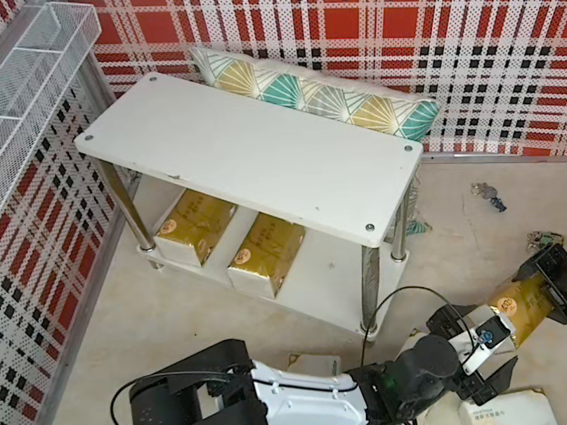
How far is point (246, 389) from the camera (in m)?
0.492
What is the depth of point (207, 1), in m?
0.970
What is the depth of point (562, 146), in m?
1.259
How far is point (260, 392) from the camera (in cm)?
48.5
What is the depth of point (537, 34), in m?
1.038
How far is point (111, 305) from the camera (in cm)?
99.4
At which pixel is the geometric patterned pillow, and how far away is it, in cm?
(401, 116), 78.3 cm
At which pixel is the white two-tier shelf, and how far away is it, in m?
(309, 212), 0.694 m
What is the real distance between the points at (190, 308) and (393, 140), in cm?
52.1
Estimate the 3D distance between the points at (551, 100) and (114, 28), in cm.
93.7
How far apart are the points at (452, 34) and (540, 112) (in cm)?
31.3
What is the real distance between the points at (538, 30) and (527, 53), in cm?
5.7
